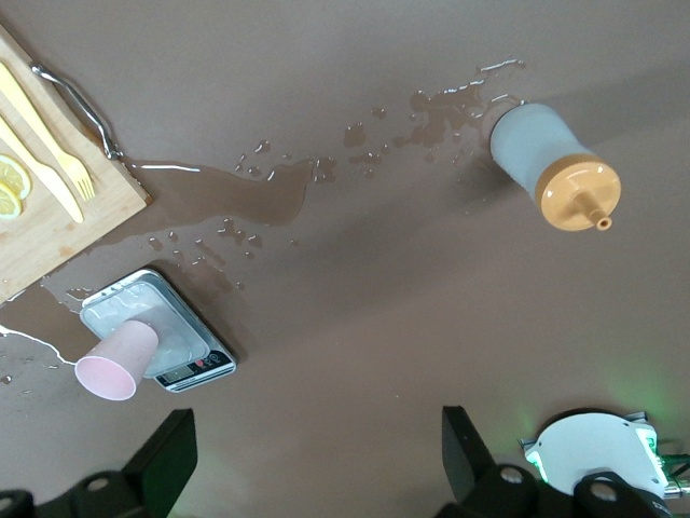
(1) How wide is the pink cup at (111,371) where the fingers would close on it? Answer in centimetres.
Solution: Maybe 6.8 cm.
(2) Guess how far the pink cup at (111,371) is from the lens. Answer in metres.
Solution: Maybe 0.503 m.
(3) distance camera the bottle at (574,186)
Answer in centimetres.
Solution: Estimated at 28.4 cm.
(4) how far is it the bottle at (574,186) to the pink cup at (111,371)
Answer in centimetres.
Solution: It's about 52.7 cm.
